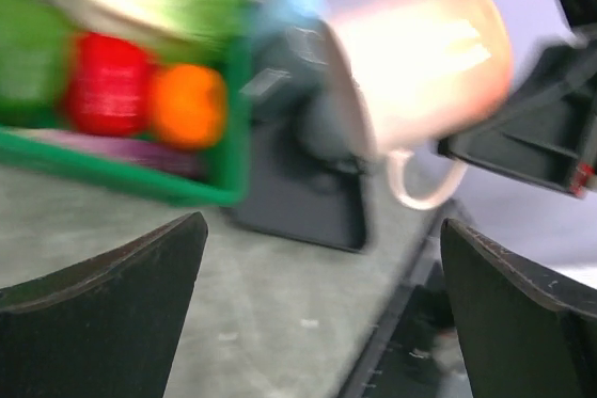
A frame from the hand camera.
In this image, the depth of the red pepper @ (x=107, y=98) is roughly 33.7 centimetres.
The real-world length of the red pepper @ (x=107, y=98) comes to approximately 8.0 centimetres.
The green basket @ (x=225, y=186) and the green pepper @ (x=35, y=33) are 18.7 centimetres apart.
